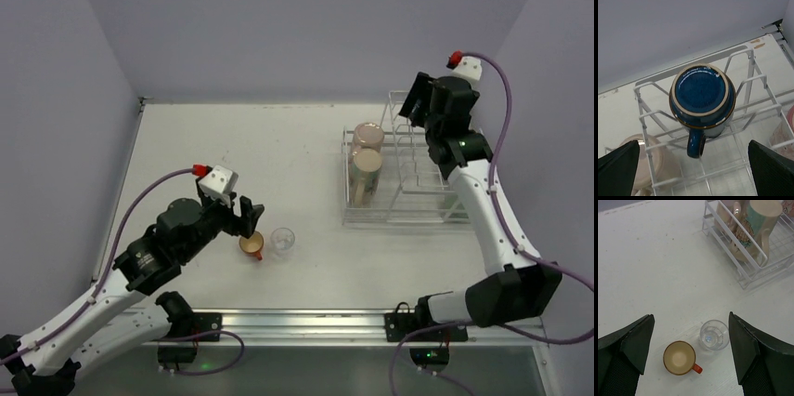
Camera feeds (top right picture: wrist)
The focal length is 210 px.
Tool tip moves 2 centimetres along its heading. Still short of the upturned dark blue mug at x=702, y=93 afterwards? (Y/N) Y.
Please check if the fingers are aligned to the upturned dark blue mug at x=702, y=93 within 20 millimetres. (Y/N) Y.
